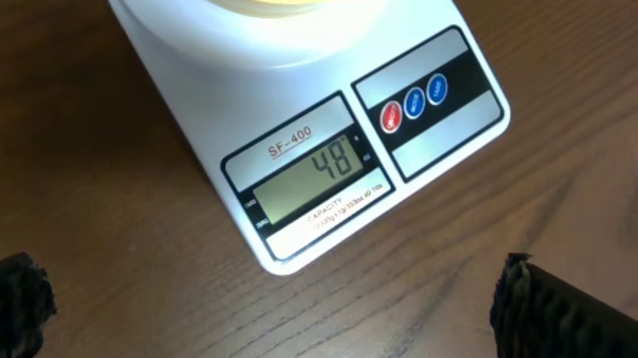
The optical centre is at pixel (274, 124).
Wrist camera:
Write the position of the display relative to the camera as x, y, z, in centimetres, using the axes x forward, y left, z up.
(21.9, -1.8, -2.4)

